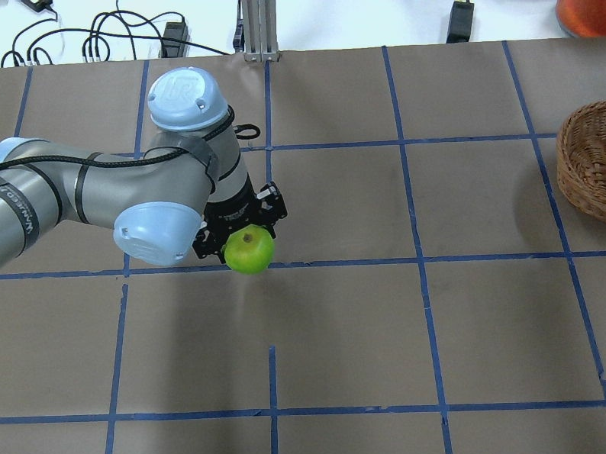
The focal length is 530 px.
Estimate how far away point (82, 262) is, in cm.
90.8
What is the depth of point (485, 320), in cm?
82.8
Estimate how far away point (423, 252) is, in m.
0.879
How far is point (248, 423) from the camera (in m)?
0.780
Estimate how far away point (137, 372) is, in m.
0.825
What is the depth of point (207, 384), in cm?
80.5
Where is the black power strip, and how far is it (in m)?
(174, 30), 1.196 m
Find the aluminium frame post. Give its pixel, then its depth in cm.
(259, 24), 98.6 cm
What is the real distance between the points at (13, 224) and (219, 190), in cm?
24.0
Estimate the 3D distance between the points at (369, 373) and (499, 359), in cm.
19.7
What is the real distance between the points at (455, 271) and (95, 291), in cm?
59.1
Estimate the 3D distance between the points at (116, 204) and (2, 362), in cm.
46.9
